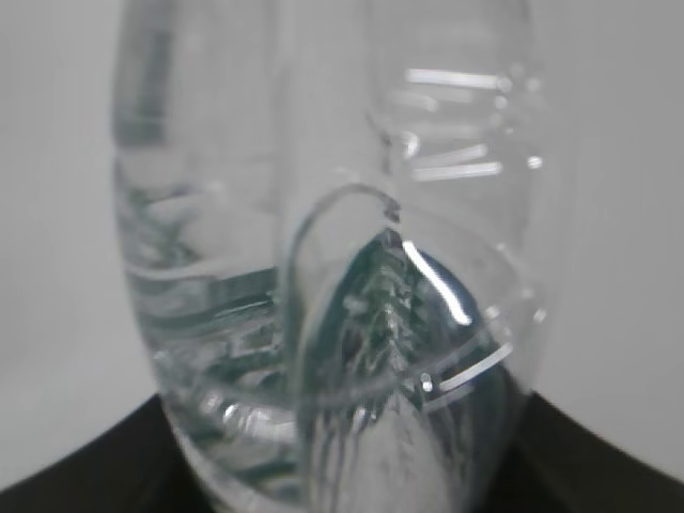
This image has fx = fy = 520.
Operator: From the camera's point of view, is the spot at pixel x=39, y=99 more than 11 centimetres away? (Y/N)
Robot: Y
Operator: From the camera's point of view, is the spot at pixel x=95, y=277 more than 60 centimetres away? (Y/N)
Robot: N
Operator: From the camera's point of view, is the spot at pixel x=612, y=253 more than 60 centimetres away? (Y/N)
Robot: N
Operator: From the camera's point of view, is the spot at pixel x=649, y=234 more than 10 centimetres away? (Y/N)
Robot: Y
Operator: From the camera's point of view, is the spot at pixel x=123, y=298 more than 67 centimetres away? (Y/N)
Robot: N
